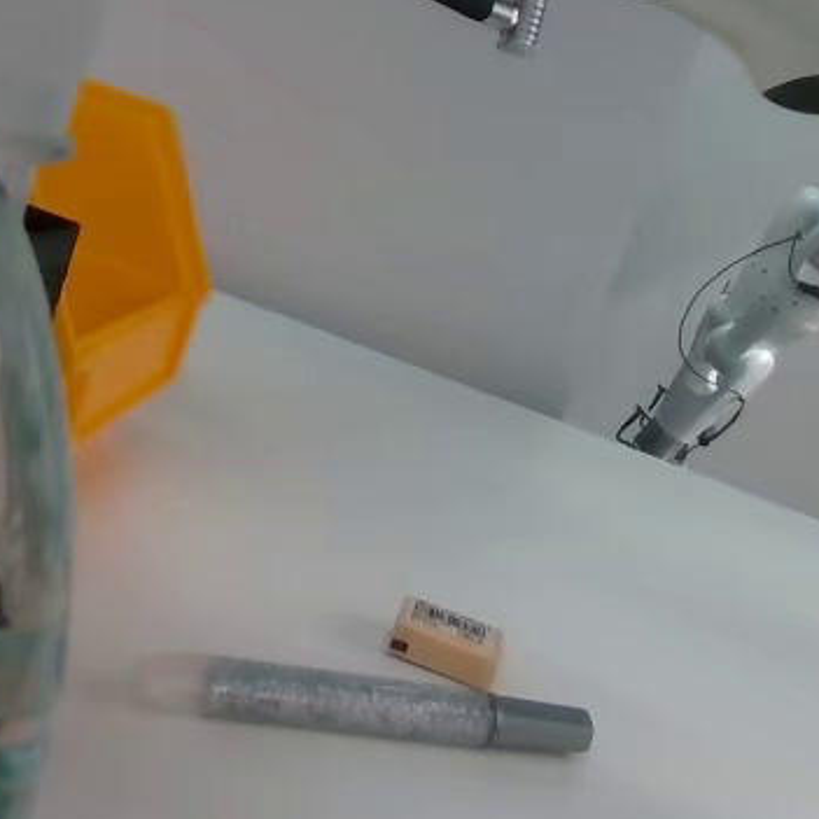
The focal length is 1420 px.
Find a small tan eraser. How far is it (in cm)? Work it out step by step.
Pixel: (439, 640)
Opposite edges: (395, 624), (498, 661)
Span in the image = √((498 − 395)² + (661 − 624)²) = 109 px
Real span ≈ 3.2 cm
Distance from the camera = focal length × real span ÷ span in the image = 1420 × 3.2 ÷ 109 = 41.7 cm
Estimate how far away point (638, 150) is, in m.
0.773
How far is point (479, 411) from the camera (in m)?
0.724
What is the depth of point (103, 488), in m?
0.474
